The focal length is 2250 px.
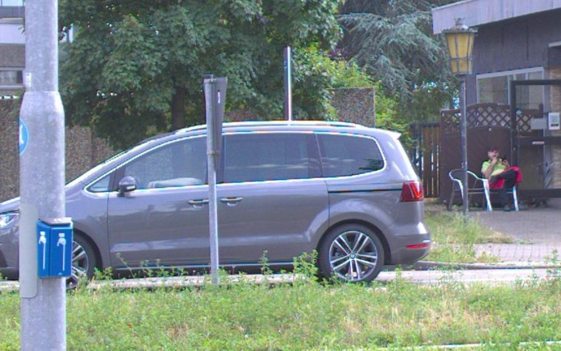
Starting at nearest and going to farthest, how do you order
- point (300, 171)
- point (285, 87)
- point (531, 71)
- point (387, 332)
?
point (387, 332) < point (300, 171) < point (285, 87) < point (531, 71)

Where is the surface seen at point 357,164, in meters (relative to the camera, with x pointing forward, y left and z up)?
(22.87, -0.79, 0.11)

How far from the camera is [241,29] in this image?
33.3 meters

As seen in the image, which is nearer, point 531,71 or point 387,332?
point 387,332

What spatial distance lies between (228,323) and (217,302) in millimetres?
1329

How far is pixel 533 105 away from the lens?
39.8 meters

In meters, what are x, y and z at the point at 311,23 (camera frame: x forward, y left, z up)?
(33.29, -0.46, 2.23)

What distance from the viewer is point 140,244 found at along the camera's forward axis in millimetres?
22557

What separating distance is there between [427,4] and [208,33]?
30.3 m

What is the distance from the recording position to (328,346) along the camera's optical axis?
15739mm

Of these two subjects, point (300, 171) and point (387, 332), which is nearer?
point (387, 332)

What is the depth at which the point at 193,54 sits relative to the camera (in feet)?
108

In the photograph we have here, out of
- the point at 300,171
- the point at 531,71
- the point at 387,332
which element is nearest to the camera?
the point at 387,332

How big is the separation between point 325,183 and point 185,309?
6157 mm

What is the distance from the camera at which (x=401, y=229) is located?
74.9 ft

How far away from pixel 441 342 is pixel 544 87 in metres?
30.0

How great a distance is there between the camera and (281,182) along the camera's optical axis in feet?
74.9

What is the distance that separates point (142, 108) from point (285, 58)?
2.84m

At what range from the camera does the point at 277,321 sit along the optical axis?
645 inches

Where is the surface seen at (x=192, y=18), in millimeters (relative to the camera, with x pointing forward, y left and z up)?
(33119, 1291, 2282)

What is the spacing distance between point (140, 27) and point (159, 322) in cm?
1652

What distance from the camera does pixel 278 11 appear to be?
33.1m
